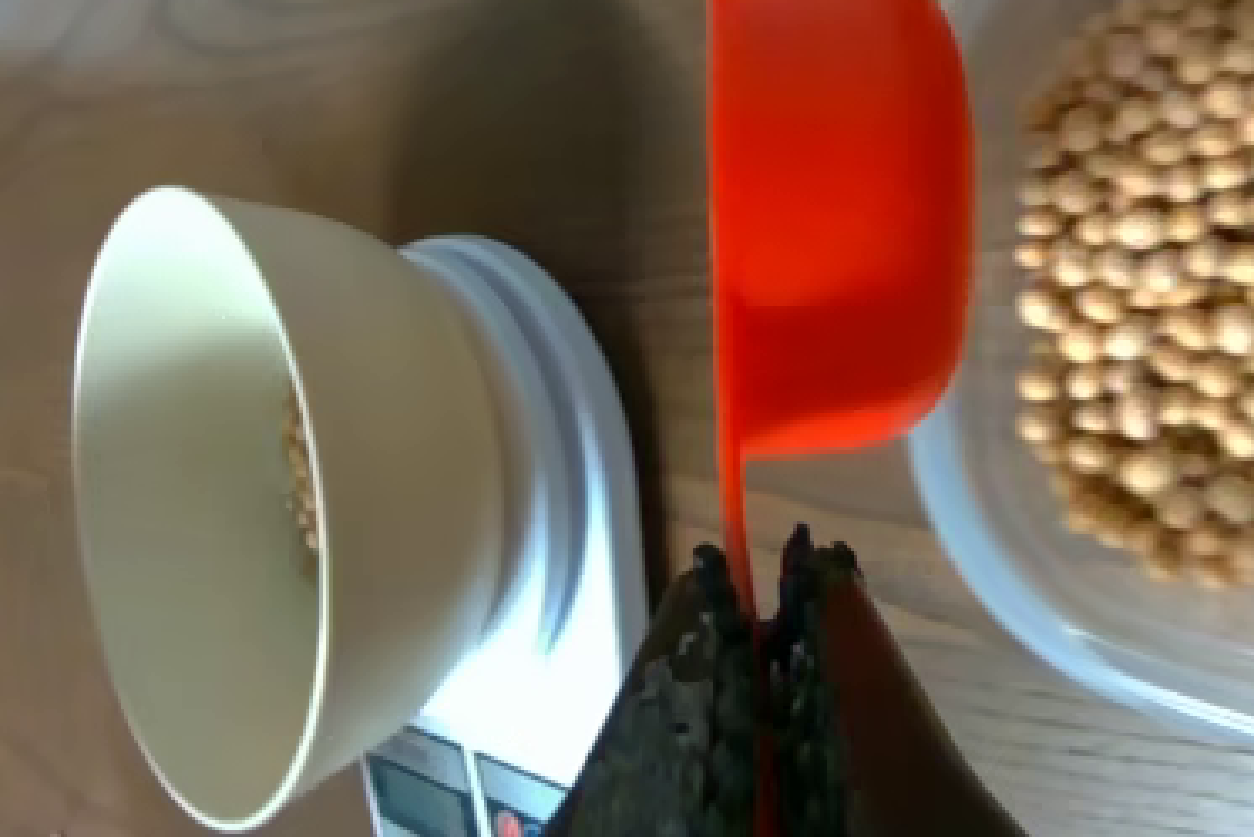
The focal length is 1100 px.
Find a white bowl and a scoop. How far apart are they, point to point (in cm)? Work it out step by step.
White bowl: at (270, 663), depth ≈ 33.4 cm
Scoop: at (838, 112), depth ≈ 10.1 cm
Offset across the image ≈ 20.6 cm
Depth offset = 33.4 - 10.1 = 23.3 cm
Distance = sqrt(offset across the image^2 + depth offset^2) = sqrt(20.6^2 + 23.3^2) = 31.1 cm
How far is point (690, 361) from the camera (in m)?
0.300
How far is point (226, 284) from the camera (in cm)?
33.3
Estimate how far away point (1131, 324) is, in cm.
16.5
